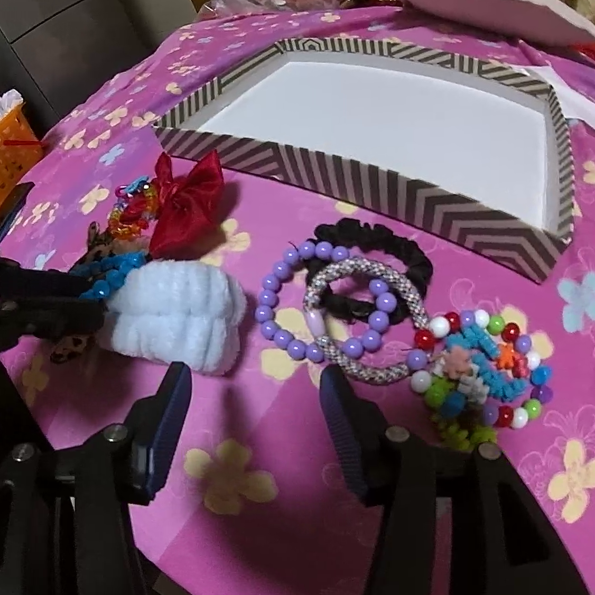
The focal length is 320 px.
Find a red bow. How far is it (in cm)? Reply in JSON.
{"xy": [188, 198], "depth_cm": 20.9}
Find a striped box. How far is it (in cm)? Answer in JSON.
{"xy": [497, 234], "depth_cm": 12.5}
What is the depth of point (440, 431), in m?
0.111
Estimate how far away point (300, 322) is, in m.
0.162
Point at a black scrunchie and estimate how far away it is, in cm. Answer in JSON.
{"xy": [353, 234], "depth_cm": 16.6}
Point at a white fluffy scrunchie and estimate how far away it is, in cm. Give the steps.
Location: (183, 310)
Edge pixels: (163, 362), (187, 261)
Size in the image = sqrt((187 - 163)**2 + (362 - 261)**2) = 104 px
True size ~ 4.9 cm
Depth = focal length * true size / size in the image = 320 * 4.9 / 104 = 15.1 cm
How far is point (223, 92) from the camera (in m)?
0.305
